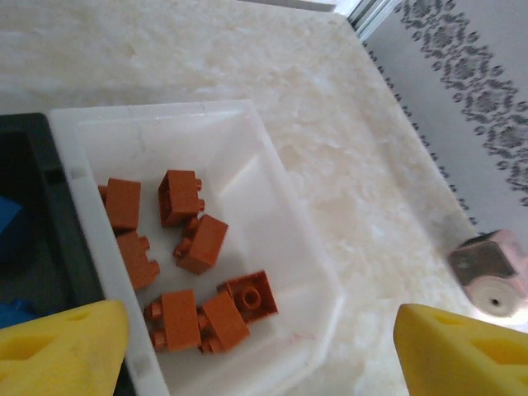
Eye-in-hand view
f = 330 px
Q: Should the hand be moved left or right to match up with the orange-brown lego at (x=196, y=252)?
(A) right
(B) left
A: B
Q: Operator check: the adjoining black tray at (x=52, y=274) left or right of TCP?
(A) left
(B) right
A: A
Q: Moving forward 4.5 centimeters along where it's aimed, does the hand stay short of the adjoining black tray at (x=52, y=274)?
(A) No
(B) Yes
A: B
Q: Is the orange lego at (x=250, y=292) within a radius of 30 centimeters around the gripper fingertips?
(A) Yes
(B) No
A: A
